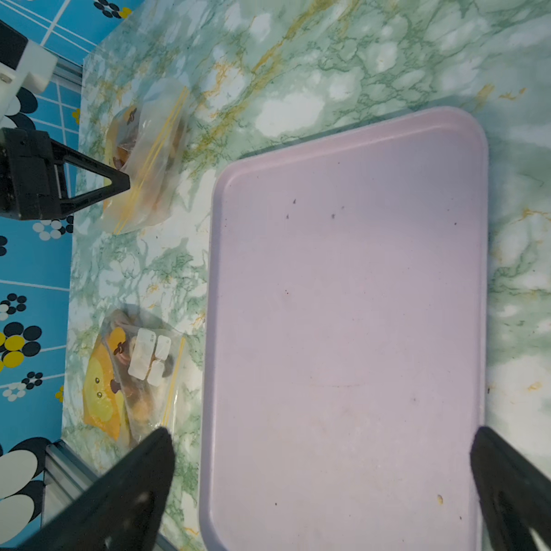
Operator: Laying a cloth over one half of the frame, right or left, which half leaves the yellow zip strip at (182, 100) uncovered?
Robot: Right
Operator: Sweeping your eyes across from the right edge, would the yellow zip strip be seen before or after the midpoint?
Robot: After
